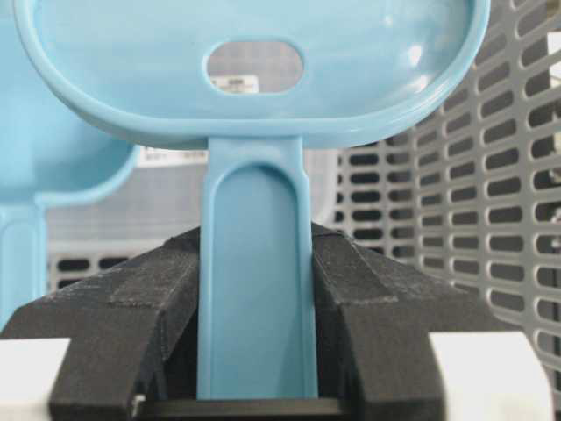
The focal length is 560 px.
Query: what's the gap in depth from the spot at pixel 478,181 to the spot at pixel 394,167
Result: Around 0.091m.
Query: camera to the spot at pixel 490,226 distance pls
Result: Around 0.318m.
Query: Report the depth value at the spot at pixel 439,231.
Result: Around 0.374m.
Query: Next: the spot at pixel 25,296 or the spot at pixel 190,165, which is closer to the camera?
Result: The spot at pixel 25,296.
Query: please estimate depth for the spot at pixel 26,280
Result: Around 0.294m.
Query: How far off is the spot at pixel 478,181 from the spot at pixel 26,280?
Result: Around 0.260m.
